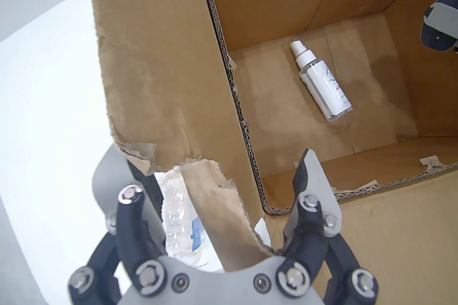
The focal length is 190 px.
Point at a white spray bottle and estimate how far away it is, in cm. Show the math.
Location: (322, 86)
Edges: (294, 40), (341, 116)
Size in the image = √((341 - 294)² + (116 - 40)²) = 89 px
True size ≈ 15.2 cm
Distance from the camera = focal length · true size / size in the image = 190 · 15.2 / 89 = 32.4 cm
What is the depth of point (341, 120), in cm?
34.0
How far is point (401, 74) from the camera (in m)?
0.33
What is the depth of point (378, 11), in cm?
32.1
